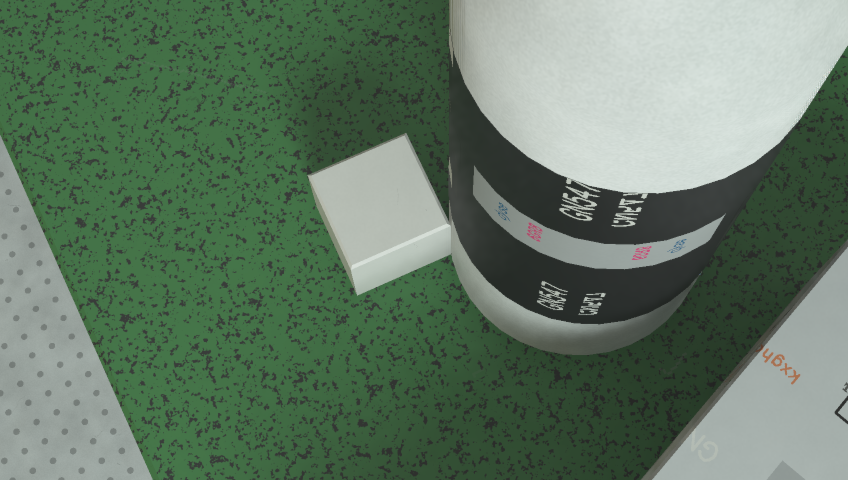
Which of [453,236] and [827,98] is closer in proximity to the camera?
[453,236]

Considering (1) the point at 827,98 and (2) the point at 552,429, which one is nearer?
(2) the point at 552,429

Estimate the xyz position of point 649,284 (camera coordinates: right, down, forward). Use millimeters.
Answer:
(55, 11, 347)

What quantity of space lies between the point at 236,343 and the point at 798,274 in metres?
0.17

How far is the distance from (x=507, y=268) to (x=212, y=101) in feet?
0.43

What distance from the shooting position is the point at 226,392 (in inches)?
16.47

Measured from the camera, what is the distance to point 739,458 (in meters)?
0.34

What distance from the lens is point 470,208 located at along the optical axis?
1.138 ft

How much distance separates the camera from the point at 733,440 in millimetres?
342

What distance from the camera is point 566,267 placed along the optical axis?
33.3 cm

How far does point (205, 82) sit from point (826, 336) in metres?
0.20

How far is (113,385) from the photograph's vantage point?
1.380 feet

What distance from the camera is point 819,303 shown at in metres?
0.35

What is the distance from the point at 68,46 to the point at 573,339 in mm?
184

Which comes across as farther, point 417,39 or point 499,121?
point 417,39

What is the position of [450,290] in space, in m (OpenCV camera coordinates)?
(0.008, 0.015, 0.426)

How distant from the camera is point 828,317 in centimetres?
35.0
